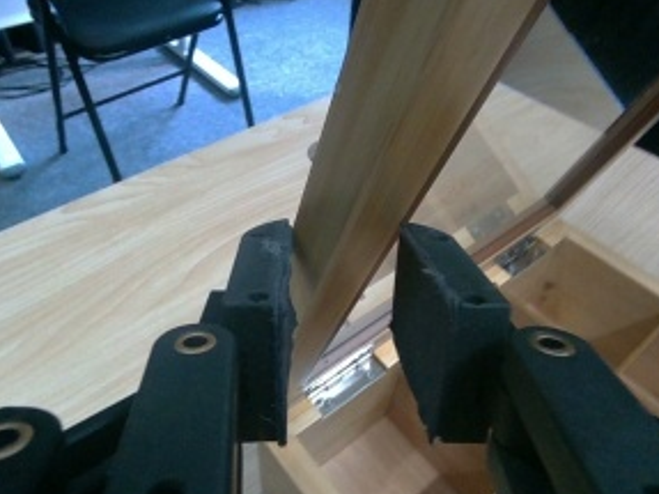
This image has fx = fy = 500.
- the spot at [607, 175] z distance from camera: 480mm.
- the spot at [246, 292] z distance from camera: 77mm.
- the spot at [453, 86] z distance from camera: 77mm.
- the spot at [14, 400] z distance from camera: 284mm.
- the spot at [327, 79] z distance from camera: 1825mm.
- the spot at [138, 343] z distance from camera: 317mm.
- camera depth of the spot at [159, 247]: 379mm.
